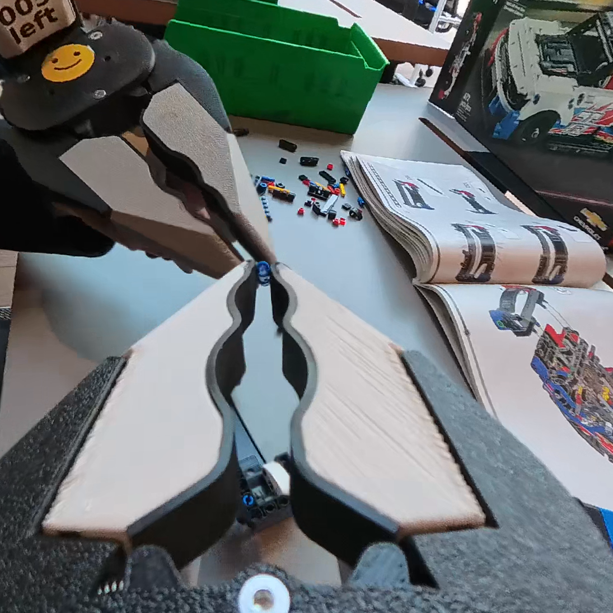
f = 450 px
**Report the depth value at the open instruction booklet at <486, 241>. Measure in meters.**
0.434 meters

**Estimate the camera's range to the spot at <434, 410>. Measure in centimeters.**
8.5 centimeters

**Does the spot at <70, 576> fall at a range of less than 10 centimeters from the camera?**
Yep

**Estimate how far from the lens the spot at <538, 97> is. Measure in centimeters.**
66.4 centimeters

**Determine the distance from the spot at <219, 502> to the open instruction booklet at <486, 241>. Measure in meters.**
0.415 meters

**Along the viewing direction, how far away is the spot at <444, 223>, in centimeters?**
45.8 centimeters

